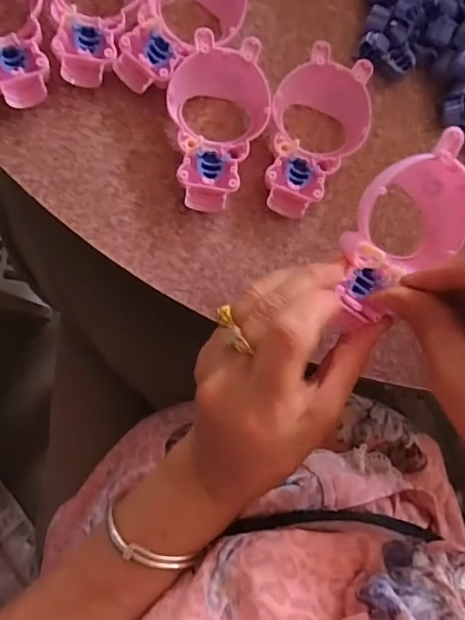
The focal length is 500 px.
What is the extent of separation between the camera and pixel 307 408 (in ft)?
0.775

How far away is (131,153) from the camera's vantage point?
1.020ft

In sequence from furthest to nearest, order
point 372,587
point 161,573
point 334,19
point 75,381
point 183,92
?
point 75,381, point 334,19, point 183,92, point 161,573, point 372,587

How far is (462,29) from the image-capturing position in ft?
1.043

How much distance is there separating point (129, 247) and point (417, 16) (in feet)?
0.777

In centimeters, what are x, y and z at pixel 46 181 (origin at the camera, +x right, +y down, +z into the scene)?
(-11.3, -7.8, 30.1)

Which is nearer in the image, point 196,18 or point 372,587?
point 372,587

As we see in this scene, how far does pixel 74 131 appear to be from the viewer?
12.08 inches

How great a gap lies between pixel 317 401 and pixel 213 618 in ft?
0.372

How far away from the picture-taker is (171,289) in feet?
0.993

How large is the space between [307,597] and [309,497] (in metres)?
0.077

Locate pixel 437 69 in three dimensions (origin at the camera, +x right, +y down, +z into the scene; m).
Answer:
(0.137, -0.161, 0.333)

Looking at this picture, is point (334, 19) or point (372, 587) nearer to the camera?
point (372, 587)

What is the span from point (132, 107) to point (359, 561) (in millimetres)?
288

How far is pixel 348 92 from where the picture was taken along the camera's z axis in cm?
31.3

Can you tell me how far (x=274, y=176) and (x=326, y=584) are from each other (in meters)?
0.221

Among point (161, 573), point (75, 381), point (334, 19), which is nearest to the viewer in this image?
point (161, 573)

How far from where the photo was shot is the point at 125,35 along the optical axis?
296 mm

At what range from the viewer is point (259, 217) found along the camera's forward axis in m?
0.316

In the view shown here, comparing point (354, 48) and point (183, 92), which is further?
point (354, 48)

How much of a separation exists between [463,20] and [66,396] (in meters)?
0.420

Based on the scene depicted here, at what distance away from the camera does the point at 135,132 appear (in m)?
0.311

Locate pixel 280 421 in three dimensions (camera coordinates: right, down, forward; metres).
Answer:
(0.020, 0.046, 0.207)
